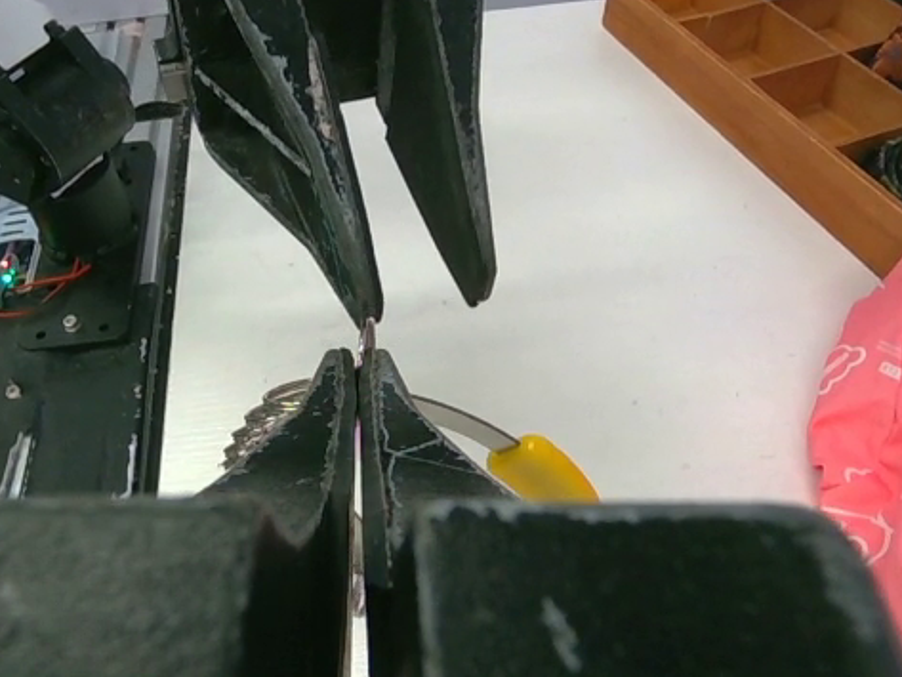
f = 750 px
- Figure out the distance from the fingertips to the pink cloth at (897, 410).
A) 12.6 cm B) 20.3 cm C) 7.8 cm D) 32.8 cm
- D
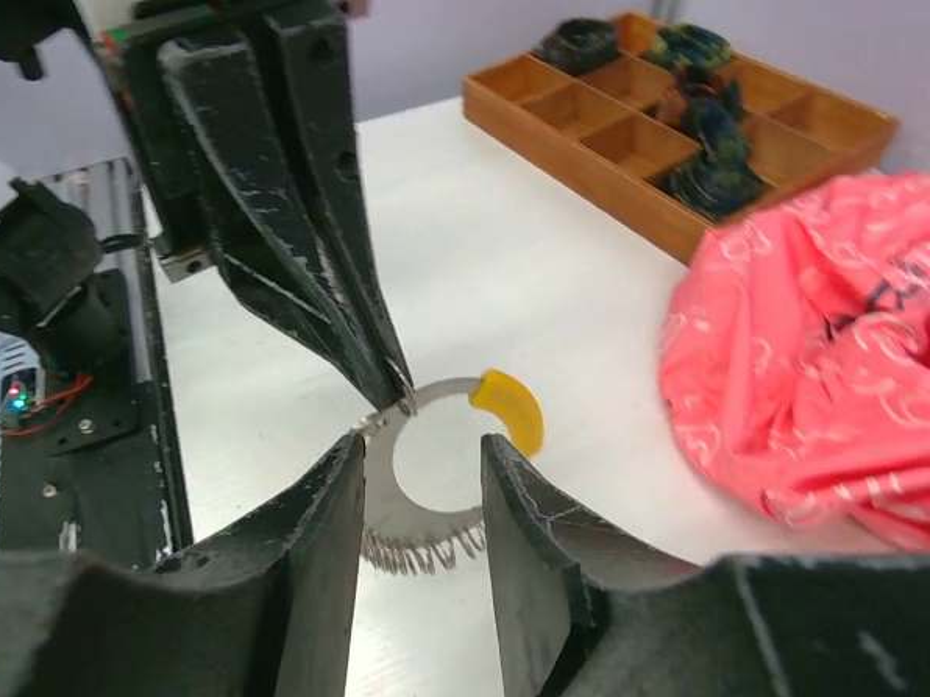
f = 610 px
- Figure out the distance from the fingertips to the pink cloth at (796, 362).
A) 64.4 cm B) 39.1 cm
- B
